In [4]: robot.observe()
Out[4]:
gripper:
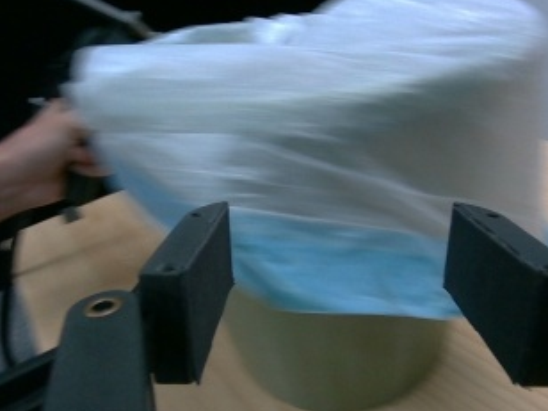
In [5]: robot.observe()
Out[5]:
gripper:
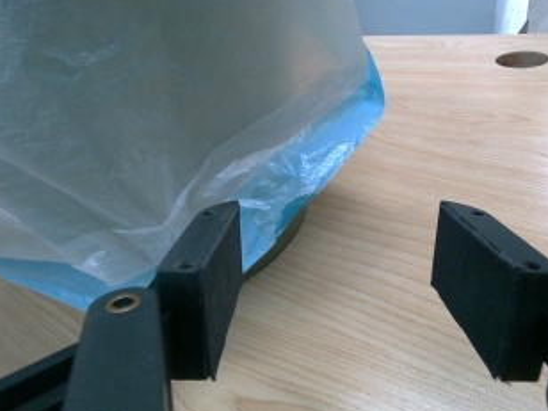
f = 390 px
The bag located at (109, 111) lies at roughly 0.13 meters from the camera.
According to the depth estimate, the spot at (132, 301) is 0.07 meters from the camera.
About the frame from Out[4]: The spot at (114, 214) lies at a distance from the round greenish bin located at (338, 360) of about 0.40 meters.
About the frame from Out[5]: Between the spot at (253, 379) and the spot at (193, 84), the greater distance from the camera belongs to the spot at (253, 379).
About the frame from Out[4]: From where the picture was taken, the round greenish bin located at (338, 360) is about 0.20 meters away.
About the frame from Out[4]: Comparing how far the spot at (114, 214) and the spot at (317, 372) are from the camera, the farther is the spot at (114, 214).
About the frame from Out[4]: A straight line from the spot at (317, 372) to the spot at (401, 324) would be 0.05 meters long.
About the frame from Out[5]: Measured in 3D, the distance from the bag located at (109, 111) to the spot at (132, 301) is 0.08 meters.
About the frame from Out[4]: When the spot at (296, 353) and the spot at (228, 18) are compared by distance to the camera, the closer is the spot at (296, 353).
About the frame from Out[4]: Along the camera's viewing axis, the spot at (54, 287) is 0.40 meters out.
